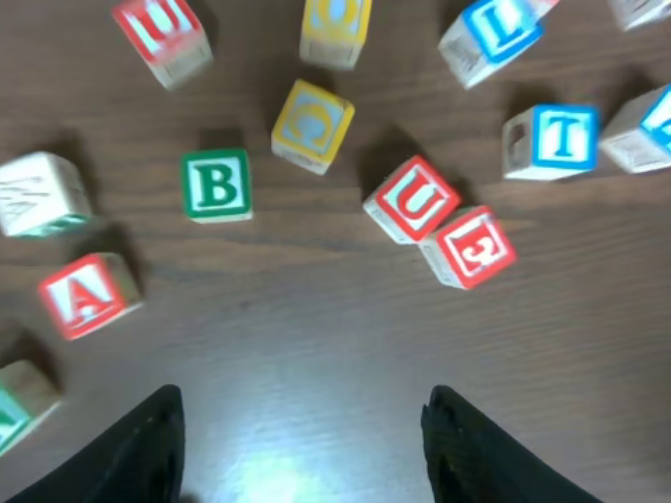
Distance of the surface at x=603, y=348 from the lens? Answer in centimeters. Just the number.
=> 25.7
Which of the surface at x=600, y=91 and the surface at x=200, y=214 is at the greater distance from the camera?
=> surface at x=600, y=91
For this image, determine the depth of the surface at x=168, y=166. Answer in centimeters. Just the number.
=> 22.5
